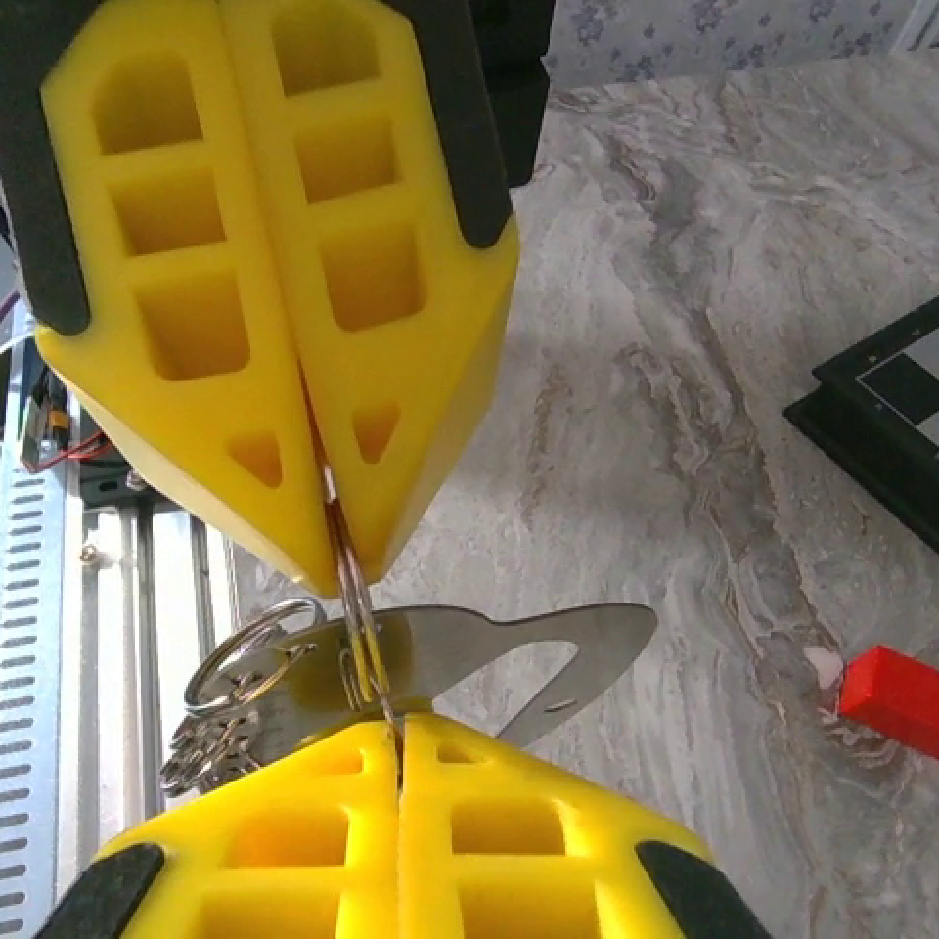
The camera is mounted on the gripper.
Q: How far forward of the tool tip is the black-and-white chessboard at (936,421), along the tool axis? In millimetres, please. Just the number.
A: 321
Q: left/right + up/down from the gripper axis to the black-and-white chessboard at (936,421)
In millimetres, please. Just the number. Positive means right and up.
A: (303, -83)
